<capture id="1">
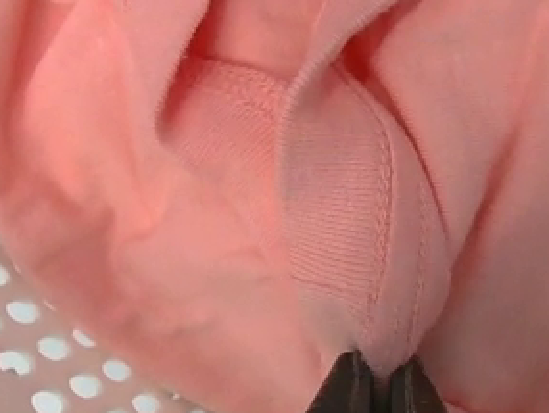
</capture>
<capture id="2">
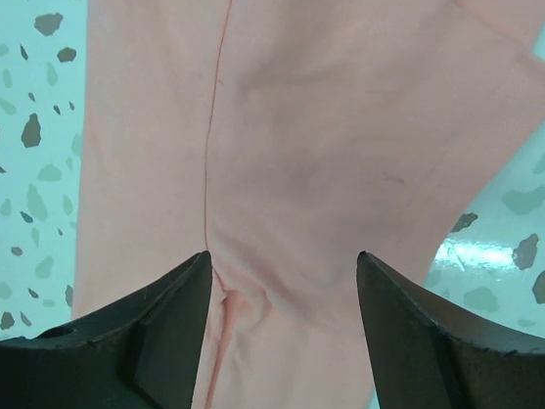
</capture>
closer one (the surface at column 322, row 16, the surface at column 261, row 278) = surface at column 322, row 16
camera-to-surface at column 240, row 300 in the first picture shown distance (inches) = 6.2
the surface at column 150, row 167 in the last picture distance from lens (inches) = 9.7
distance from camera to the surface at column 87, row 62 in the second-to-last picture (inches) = 6.7
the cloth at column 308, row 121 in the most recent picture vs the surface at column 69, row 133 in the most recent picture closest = cloth at column 308, row 121 in the most recent picture
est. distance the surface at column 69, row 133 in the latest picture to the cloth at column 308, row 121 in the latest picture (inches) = 6.2
